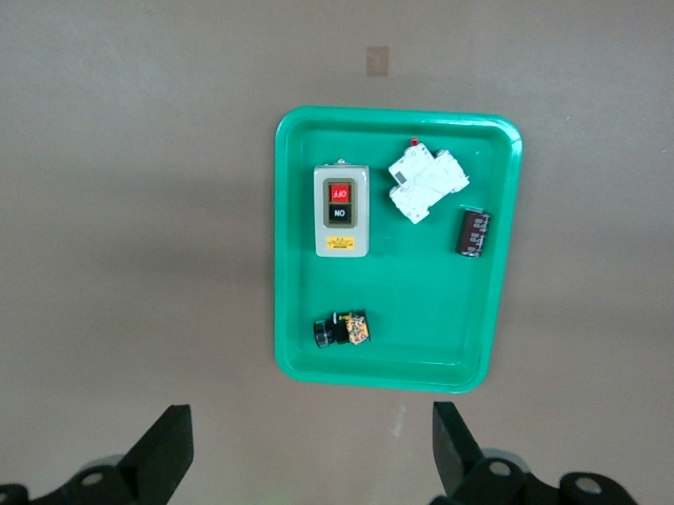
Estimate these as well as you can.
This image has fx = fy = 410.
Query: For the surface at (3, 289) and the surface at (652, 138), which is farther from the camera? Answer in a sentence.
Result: When the surface at (3, 289) and the surface at (652, 138) are compared by camera distance, the farther is the surface at (3, 289).
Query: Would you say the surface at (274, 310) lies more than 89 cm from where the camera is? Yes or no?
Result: no
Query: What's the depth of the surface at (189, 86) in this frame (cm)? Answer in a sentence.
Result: Relative to the camera, the surface at (189, 86) sits at a depth of 45.9 cm.
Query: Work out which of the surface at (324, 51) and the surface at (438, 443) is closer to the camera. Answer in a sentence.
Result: Of the two, the surface at (324, 51) and the surface at (438, 443), the one nearest the camera is the surface at (438, 443).
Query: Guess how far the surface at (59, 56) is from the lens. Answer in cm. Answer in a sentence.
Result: The depth at the surface at (59, 56) is 46.1 cm.
